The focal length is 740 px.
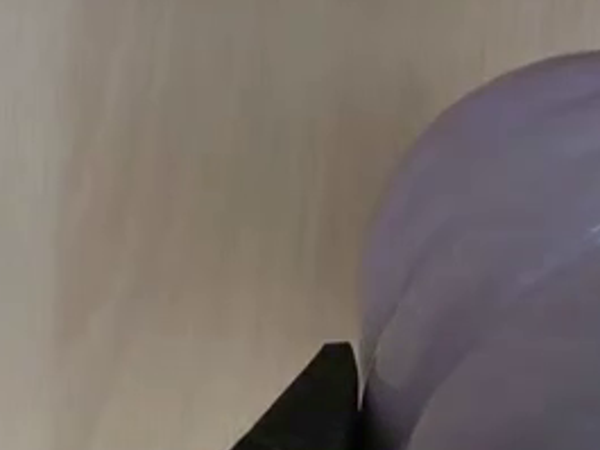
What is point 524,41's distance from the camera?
17.1 cm

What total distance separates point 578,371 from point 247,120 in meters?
0.110

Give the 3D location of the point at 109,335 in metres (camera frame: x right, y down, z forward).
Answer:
(-0.042, 0.025, 0.163)

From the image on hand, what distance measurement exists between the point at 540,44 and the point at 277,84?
6.3 cm

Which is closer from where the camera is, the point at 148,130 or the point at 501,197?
the point at 501,197

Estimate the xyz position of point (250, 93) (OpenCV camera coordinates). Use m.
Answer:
(-0.011, -0.028, 0.161)

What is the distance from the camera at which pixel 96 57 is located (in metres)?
0.154

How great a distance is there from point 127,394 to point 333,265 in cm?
5.5

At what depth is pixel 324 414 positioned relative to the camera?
8.0 centimetres

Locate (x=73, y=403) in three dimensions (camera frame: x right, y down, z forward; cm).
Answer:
(-5.0, 4.0, 16.4)

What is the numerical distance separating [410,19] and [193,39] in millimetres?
48

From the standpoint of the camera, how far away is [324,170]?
0.166 metres

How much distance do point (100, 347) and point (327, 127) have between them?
0.070 metres

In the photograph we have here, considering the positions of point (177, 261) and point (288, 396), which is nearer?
point (288, 396)

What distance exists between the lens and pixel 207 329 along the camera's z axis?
6.58 inches

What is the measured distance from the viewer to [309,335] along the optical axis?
0.172 metres

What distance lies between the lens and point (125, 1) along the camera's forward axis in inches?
6.03

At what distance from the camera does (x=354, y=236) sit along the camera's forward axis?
0.558 ft

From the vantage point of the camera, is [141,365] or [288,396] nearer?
[288,396]

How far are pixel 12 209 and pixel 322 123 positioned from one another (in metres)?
0.068

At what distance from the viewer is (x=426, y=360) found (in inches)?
3.34
